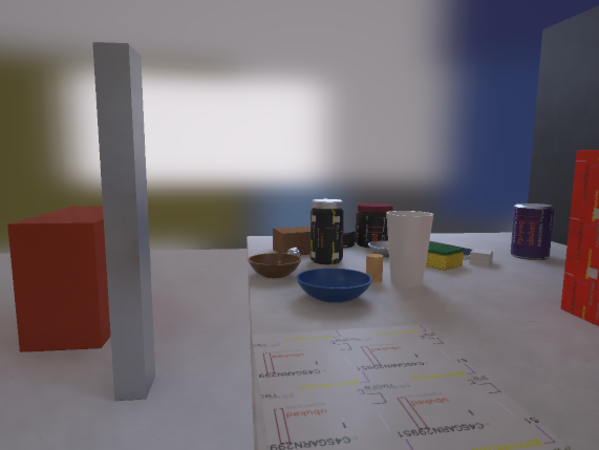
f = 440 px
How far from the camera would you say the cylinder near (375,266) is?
about 0.720 meters
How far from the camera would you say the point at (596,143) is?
about 0.996 meters
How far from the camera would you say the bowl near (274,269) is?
about 0.723 meters
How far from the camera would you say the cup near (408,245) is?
about 0.683 meters
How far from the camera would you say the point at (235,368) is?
about 2.214 meters
